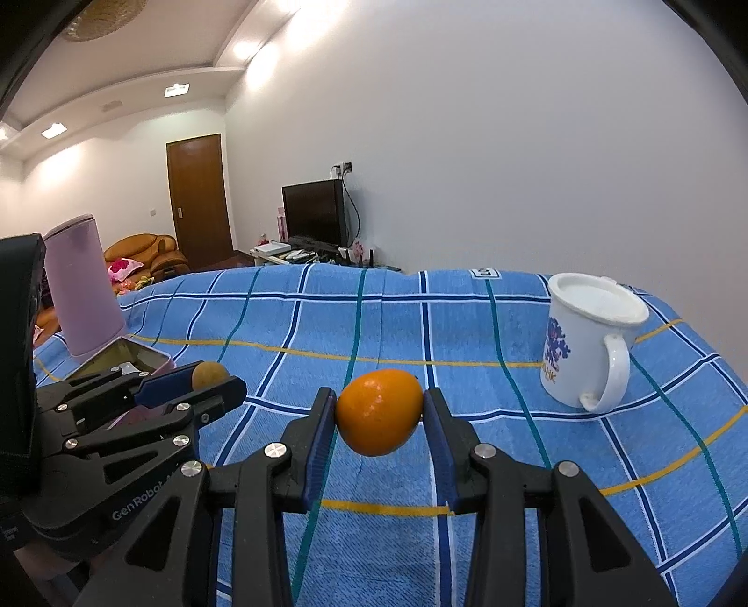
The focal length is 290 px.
Depth comparison between the orange at pixel <380, 407> and the blue checked cloth at pixel <292, 329>: which is farther? -> blue checked cloth
Can you tell whether the orange at pixel <380, 407> is broader than 1.6 cm? Write 1 for yes and 0 for no. -> 1
Work out how far the blue checked cloth at pixel <292, 329> is from the orange at pixel <380, 407>. Give it in cm. Digits only. -> 24.5
